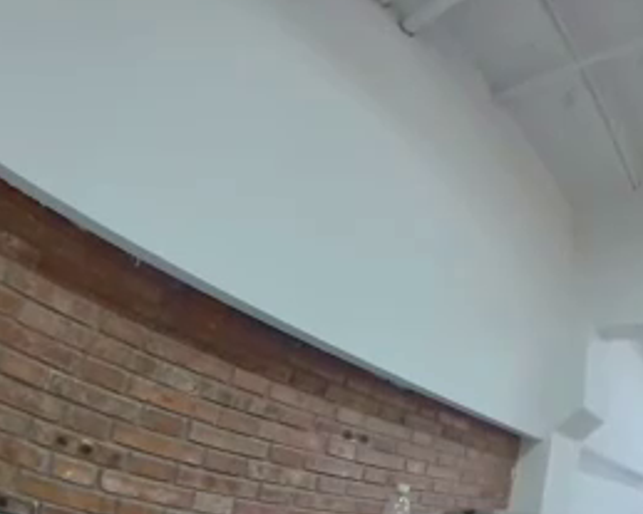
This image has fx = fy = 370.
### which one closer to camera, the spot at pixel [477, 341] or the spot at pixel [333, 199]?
spot at pixel [333, 199]

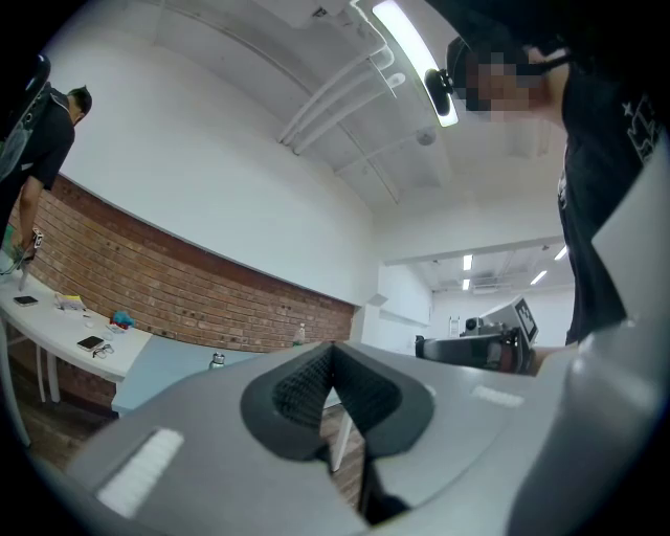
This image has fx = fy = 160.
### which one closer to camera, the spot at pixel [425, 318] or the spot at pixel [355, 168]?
spot at pixel [355, 168]

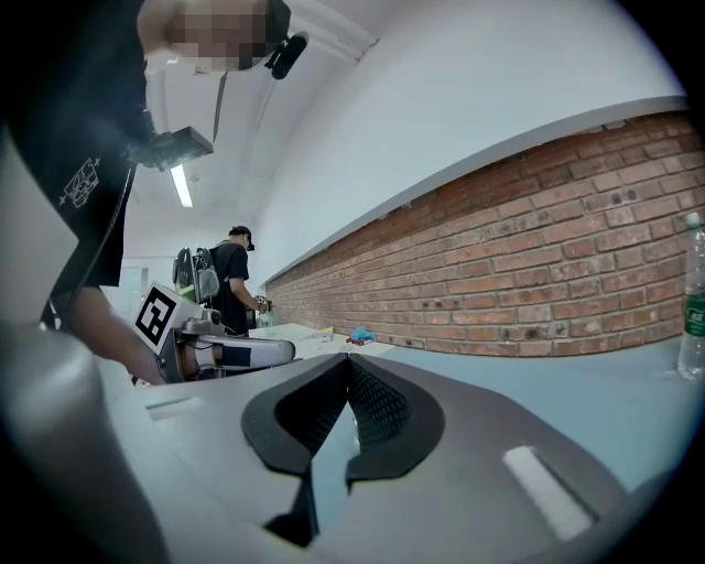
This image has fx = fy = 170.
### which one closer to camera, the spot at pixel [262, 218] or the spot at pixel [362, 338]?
spot at pixel [362, 338]

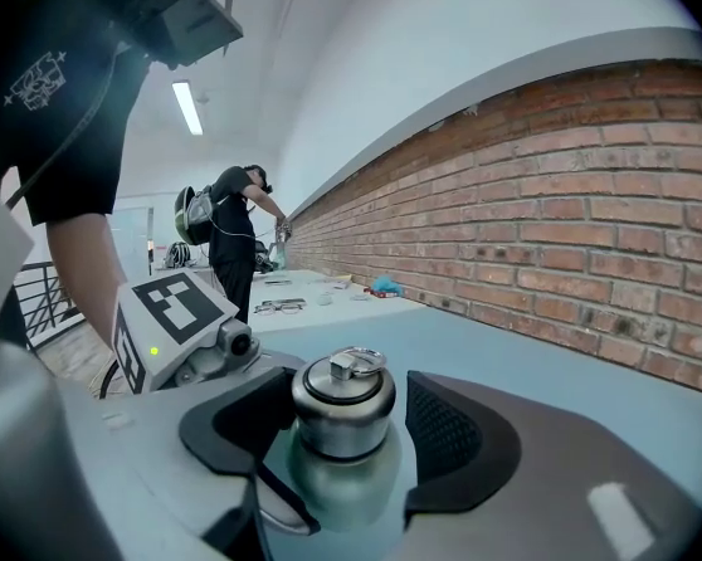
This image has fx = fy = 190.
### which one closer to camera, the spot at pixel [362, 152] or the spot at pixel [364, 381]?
spot at pixel [364, 381]

